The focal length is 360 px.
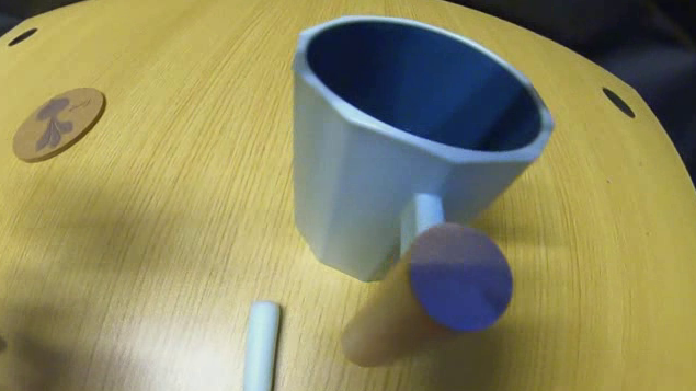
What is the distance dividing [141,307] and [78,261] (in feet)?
0.17

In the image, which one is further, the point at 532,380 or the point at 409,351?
the point at 532,380

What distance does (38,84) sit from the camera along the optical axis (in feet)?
0.78

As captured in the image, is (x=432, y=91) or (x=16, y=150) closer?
(x=432, y=91)

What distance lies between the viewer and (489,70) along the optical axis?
0.11 metres

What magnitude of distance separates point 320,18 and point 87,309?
0.35m

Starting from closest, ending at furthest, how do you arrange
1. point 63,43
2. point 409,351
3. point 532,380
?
point 409,351 → point 532,380 → point 63,43

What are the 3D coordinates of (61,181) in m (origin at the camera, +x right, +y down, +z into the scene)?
(-0.178, -0.023, 0.173)

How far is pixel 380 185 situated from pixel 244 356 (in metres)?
0.10

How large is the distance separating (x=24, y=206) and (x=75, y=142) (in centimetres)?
6.3

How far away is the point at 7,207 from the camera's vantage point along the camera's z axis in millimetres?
155

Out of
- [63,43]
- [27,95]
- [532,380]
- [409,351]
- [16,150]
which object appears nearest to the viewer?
[409,351]

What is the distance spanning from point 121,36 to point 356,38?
316 mm

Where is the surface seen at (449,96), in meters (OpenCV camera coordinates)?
(0.043, -0.047, 0.136)

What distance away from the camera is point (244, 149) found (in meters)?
0.20

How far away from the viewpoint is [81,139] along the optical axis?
0.20m

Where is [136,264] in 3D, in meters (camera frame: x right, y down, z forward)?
(-0.105, 0.036, 0.149)

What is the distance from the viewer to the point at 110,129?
7.94 inches

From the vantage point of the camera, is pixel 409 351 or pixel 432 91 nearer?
pixel 409 351

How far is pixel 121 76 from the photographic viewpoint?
0.24 m

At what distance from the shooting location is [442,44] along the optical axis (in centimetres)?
11.8

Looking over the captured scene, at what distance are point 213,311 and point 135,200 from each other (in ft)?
0.29

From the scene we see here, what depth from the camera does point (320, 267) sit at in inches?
6.43
